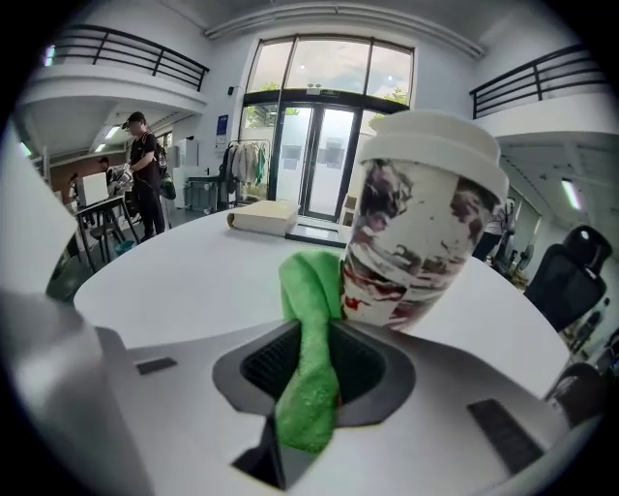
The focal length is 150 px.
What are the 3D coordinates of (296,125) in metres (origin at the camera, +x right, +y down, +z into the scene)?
(-0.388, -2.472, 2.476)

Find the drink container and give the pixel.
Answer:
[423, 226]

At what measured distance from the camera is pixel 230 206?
3.087 metres

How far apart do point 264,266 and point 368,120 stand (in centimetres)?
338.4

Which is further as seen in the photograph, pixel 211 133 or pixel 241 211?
pixel 211 133

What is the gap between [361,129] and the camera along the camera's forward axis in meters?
2.340

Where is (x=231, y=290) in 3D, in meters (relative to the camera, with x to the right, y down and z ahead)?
(-0.119, 0.062, 0.186)

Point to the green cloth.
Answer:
[308,276]

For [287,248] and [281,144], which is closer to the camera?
[287,248]

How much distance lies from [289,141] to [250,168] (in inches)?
39.08

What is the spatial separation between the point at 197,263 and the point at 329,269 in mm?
245

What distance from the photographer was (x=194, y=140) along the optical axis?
2.439 metres

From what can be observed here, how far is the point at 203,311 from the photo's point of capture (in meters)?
0.148

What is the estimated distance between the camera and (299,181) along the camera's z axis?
9.776 ft

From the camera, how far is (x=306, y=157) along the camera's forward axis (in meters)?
2.730

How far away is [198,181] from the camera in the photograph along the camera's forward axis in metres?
2.519

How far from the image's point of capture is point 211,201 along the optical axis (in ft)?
8.733

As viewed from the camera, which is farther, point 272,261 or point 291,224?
point 291,224

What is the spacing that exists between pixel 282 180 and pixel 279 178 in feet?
0.331
